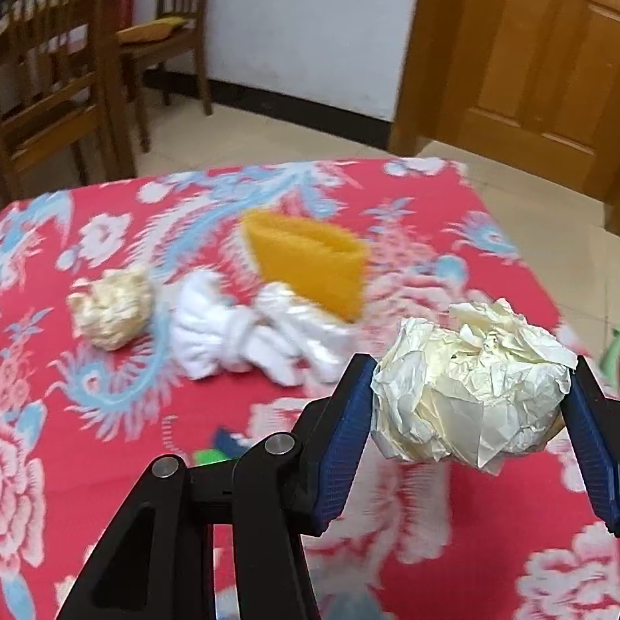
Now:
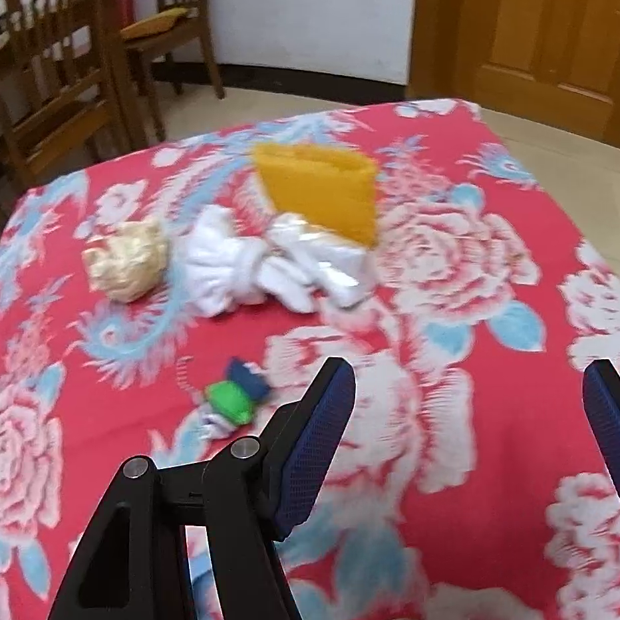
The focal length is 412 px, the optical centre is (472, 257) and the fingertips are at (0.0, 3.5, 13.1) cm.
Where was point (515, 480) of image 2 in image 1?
[487, 554]
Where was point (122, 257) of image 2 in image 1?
[107, 307]
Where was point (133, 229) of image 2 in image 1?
[119, 277]
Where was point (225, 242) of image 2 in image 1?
[213, 309]
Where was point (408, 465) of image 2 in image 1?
[388, 538]
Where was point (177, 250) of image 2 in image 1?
[162, 300]
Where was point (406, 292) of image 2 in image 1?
[388, 369]
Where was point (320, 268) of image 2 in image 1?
[306, 343]
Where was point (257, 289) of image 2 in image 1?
[243, 361]
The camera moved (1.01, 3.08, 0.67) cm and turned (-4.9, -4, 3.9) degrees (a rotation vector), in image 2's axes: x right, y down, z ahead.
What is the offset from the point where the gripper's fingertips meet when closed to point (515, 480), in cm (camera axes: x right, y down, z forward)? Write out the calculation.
Match in image 1: (487, 554)
Lens distortion: too large to triangulate
Depth by eye ~ 18.4 cm
Right of the camera ~ 2.1 cm
Down from the camera ~ 11.2 cm
Offset = (right, down, depth) - fingertips = (2.1, 11.2, 18.4) - (0.0, 3.5, 13.1) = (2.1, 7.7, 5.3) cm
Between the fingers? no
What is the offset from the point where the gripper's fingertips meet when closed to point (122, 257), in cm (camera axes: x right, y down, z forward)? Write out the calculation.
Match in image 1: (107, 307)
Lens distortion: too large to triangulate
Depth by eye ~ 19.1 cm
Right of the camera ~ -22.2 cm
Down from the camera ~ 0.0 cm
Offset = (right, down, depth) - fingertips = (-22.2, 0.0, 19.1) - (0.0, 3.5, 13.1) = (-22.2, -3.5, 6.0) cm
Between the fingers? no
